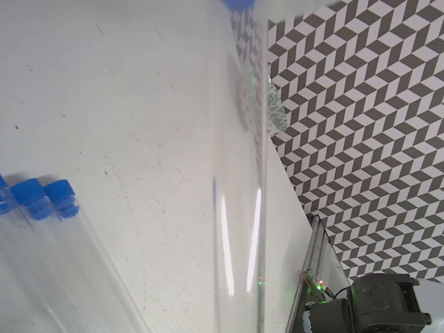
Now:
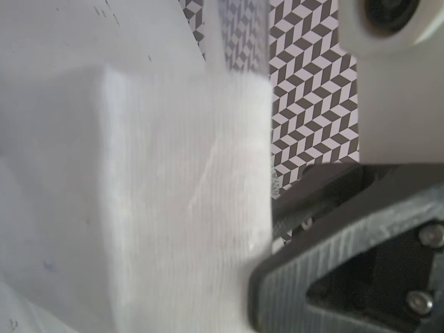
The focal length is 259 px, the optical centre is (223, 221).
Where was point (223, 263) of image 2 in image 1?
moved
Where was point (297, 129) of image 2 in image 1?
[307, 58]
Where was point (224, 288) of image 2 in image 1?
moved
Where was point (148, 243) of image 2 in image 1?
moved
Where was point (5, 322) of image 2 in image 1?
out of view
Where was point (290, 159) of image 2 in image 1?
[299, 95]
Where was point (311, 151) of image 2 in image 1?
[323, 83]
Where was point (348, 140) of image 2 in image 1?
[365, 67]
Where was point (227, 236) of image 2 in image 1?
moved
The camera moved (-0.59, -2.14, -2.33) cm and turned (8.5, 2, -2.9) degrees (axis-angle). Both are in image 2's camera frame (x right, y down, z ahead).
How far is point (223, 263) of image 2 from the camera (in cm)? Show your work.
In image 1: it moved, so can't triangulate
Depth ≈ 6.2 cm
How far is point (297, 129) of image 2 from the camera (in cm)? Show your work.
In image 1: (307, 58)
Lens distortion: small, but non-square pixels can throw off triangulation
Depth ≈ 57.0 cm
